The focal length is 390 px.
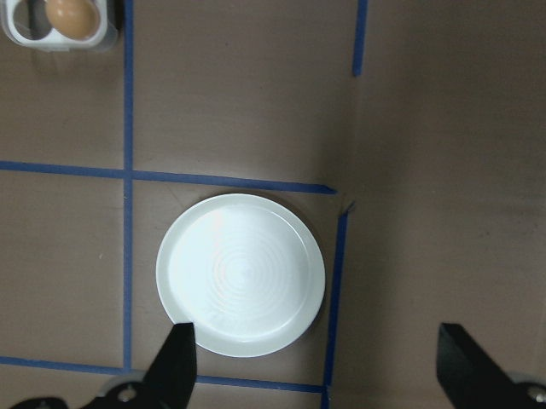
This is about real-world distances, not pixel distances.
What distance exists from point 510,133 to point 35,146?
0.508 metres

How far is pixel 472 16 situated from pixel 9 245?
55.6cm

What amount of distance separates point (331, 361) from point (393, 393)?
0.274ft

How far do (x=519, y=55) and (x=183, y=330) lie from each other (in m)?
0.429

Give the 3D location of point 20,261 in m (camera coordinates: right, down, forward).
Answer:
(-0.294, 0.065, 0.453)

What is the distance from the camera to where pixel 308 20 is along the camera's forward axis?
40.0 cm

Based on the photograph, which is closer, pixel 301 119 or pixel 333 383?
pixel 301 119

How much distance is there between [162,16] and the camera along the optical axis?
40.4 centimetres

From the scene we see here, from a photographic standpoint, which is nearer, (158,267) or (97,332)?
(158,267)

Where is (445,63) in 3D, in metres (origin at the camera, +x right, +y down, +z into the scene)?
(0.172, -0.144, 0.402)

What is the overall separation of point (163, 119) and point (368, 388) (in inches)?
15.13

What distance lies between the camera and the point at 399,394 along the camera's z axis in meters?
0.463

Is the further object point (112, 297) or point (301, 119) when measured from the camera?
point (112, 297)

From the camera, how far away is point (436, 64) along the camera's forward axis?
40.2cm

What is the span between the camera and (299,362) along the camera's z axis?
0.460 meters

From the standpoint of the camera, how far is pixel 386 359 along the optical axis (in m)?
0.456

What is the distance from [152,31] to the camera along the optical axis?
40.7 cm

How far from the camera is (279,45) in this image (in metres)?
0.405

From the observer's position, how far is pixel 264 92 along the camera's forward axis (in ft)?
1.354

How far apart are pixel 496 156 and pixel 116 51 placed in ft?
1.356

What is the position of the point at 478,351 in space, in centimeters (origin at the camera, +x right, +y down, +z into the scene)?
(6.0, 4.4, 11.8)
